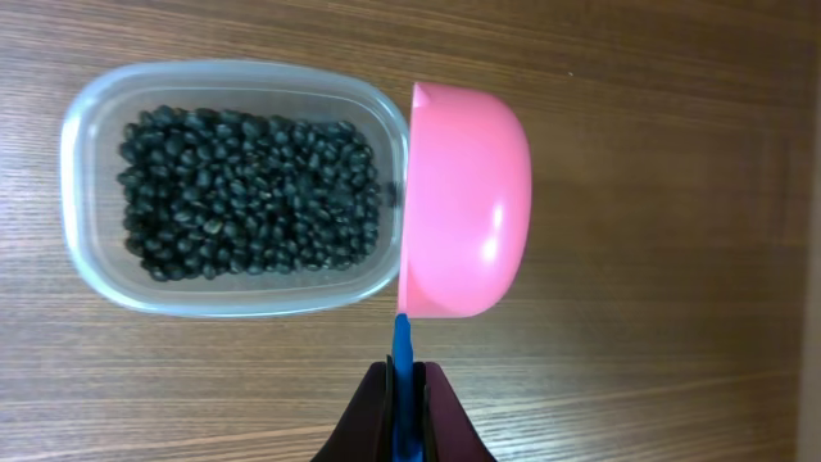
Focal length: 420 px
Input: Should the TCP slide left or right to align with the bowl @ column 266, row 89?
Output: left
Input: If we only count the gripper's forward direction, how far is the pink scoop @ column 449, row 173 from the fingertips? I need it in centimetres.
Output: 2.0 centimetres
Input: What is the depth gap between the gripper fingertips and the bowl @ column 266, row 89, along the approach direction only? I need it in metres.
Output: 0.144 metres
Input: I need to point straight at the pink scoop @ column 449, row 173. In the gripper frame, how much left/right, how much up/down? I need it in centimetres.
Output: right by 1.0 centimetres, then up by 4.3 centimetres
